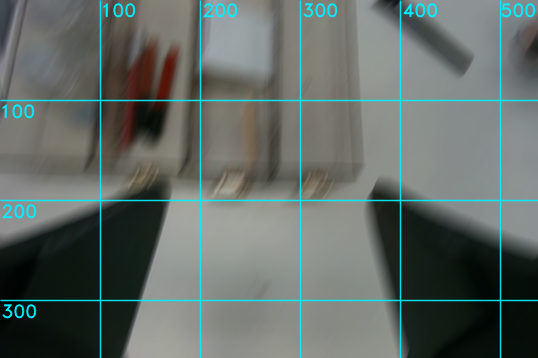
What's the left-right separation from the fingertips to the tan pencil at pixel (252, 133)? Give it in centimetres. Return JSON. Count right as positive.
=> {"right_cm": -2.0}
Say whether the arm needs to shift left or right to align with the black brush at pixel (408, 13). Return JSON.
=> {"estimate": "right"}
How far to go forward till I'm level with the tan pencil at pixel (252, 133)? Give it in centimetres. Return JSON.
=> {"estimate_cm": 12.6}
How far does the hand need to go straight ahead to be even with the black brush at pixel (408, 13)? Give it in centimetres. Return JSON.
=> {"estimate_cm": 31.5}
